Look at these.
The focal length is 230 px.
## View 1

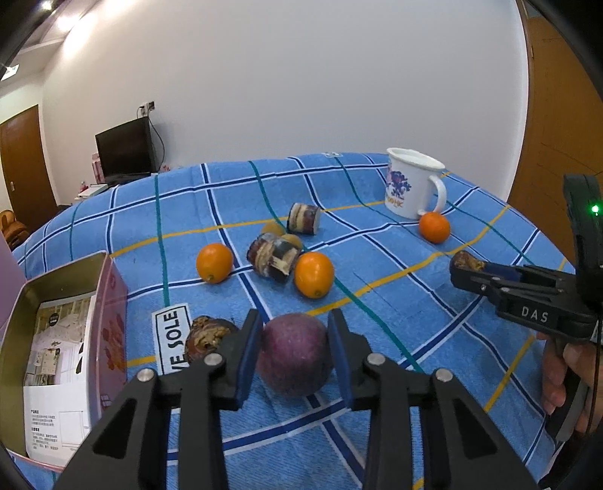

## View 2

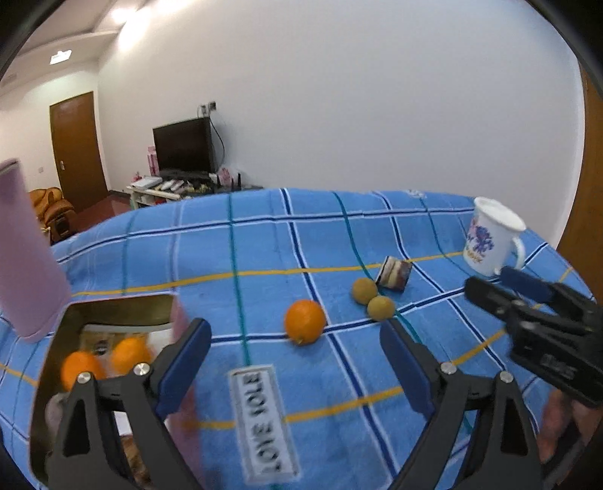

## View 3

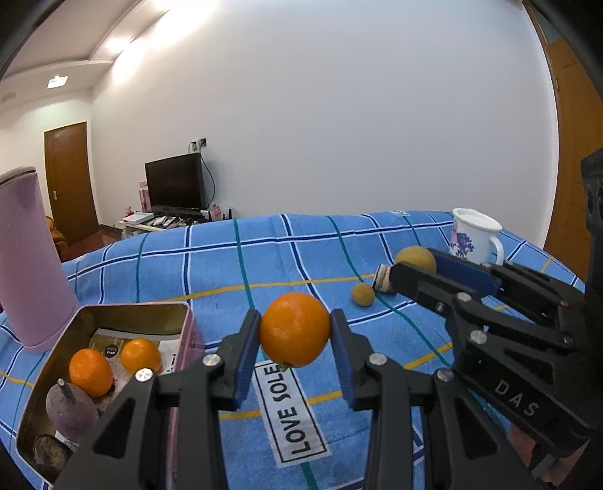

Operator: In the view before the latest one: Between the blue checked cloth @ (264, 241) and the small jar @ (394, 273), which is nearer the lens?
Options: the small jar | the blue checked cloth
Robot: the small jar
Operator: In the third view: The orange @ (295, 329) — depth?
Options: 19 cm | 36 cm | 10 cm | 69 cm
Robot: 10 cm
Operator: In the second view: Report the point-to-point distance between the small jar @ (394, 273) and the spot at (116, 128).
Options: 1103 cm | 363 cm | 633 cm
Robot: 363 cm
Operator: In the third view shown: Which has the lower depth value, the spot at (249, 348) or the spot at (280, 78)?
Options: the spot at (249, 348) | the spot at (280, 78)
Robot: the spot at (249, 348)
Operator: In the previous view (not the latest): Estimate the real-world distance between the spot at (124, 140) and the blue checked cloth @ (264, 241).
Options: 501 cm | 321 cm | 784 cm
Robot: 321 cm
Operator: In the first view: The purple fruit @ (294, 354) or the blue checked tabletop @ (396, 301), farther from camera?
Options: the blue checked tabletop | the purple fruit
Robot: the blue checked tabletop
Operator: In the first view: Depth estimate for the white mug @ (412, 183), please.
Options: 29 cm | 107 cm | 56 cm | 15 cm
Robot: 29 cm
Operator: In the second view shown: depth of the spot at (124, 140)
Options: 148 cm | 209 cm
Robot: 209 cm
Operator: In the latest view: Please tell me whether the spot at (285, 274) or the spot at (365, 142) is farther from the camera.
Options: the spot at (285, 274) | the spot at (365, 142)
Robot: the spot at (365, 142)
